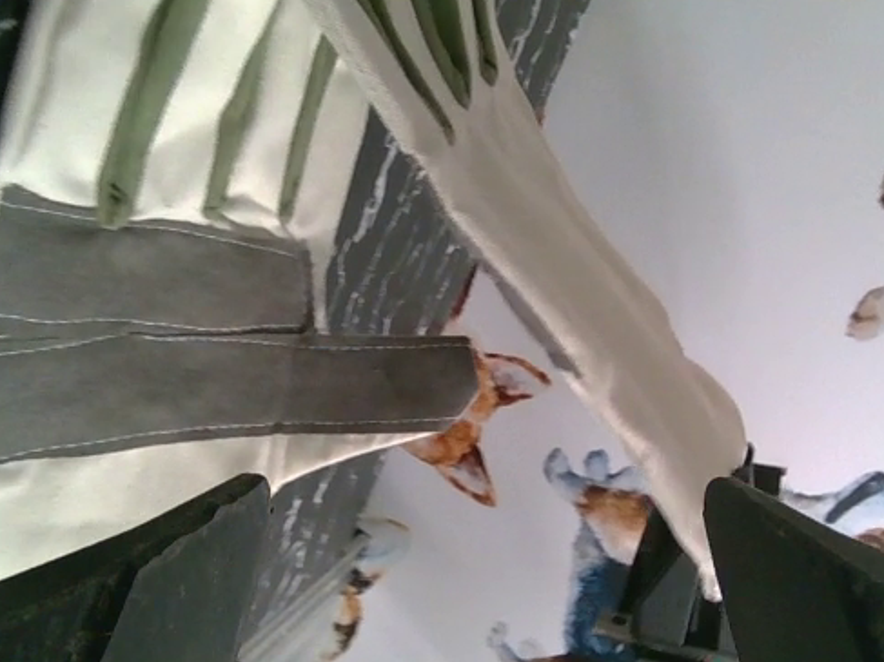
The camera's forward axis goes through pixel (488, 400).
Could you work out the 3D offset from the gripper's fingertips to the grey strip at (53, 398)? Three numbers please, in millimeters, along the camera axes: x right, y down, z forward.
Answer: (-123, -19, 51)
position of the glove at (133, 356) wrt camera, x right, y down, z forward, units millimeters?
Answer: (-109, -13, 217)
